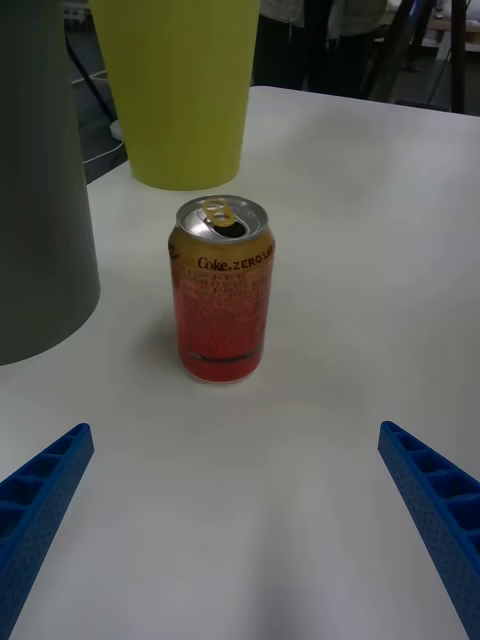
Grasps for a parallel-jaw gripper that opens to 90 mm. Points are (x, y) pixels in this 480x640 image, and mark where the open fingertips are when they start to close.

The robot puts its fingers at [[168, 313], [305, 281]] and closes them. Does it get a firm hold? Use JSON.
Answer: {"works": false, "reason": "slips"}

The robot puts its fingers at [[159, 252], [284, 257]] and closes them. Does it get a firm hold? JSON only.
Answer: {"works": true}

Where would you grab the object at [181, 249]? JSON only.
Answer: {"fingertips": [[152, 260], [289, 263]]}

